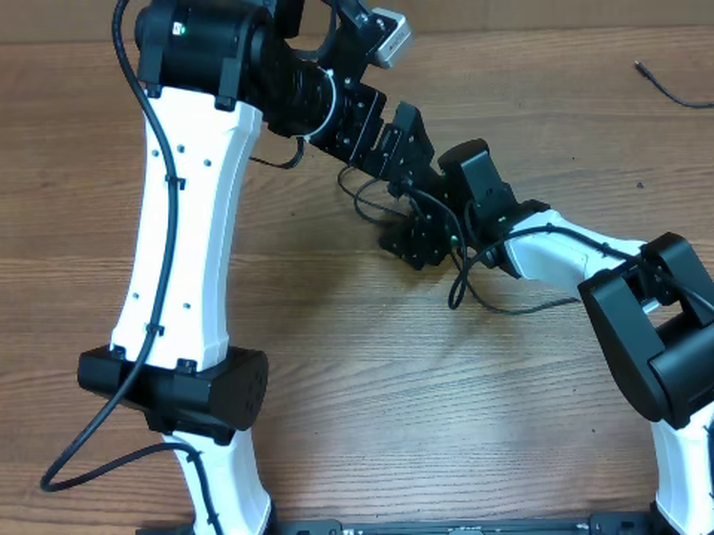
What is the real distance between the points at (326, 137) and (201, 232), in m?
0.17
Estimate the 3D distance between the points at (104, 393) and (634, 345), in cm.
37.7
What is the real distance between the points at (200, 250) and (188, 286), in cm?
2.4
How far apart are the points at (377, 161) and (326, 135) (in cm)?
4.7
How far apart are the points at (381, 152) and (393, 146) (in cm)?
1.3
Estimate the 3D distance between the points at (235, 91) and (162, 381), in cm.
22.1
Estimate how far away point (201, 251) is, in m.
0.43
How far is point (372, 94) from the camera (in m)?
0.56
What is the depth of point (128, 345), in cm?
43.8
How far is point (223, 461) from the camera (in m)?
0.56
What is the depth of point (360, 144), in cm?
56.1
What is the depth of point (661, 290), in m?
0.57
